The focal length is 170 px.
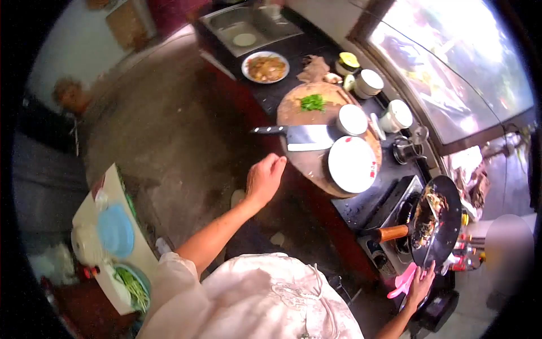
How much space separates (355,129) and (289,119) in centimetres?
21.6

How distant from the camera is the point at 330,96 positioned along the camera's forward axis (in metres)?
0.563

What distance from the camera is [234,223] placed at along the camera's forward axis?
33.2 cm

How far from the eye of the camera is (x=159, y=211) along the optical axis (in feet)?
3.363

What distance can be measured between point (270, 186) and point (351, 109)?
14.46 inches

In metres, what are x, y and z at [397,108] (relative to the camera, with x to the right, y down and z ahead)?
(0.473, -0.237, 0.535)

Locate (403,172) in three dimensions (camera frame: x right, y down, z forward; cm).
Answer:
(56.3, 1.8, 62.7)

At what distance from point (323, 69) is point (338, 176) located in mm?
475

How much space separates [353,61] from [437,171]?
0.637 metres

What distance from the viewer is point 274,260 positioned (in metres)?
0.360

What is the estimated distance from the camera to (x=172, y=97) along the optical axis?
1231 millimetres

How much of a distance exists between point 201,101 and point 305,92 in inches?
39.25

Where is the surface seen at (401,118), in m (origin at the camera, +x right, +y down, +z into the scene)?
(0.491, -0.196, 0.535)

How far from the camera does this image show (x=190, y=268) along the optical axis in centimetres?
23.1

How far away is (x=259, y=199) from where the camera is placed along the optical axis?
1.151 feet

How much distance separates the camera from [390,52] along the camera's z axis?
59.8cm

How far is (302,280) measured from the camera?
0.323 meters
